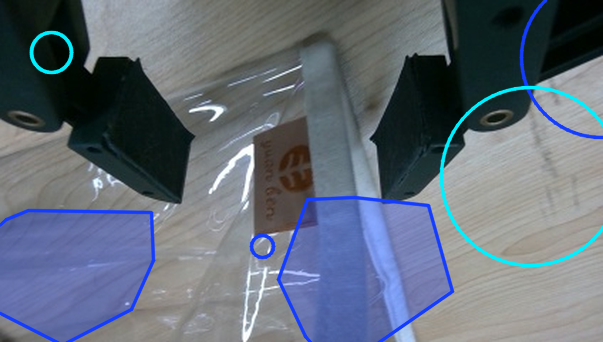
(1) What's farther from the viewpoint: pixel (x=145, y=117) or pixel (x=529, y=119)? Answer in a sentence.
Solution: For pixel (x=145, y=117) versus pixel (x=529, y=119), the deeper object is pixel (x=529, y=119).
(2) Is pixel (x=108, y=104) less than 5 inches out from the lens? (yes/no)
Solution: yes
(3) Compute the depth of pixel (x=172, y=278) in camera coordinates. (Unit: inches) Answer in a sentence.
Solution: The estimated depth of pixel (x=172, y=278) from the camera is 6.5 inches.
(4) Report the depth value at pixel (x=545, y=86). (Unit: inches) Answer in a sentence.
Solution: The photo places pixel (x=545, y=86) at a depth of 4.2 inches.
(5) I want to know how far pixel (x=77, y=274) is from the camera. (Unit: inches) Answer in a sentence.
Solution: From the viewpoint of this photo, pixel (x=77, y=274) is 6.6 inches away.
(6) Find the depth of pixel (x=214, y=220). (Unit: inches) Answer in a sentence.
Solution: From the viewpoint of this photo, pixel (x=214, y=220) is 5.6 inches away.
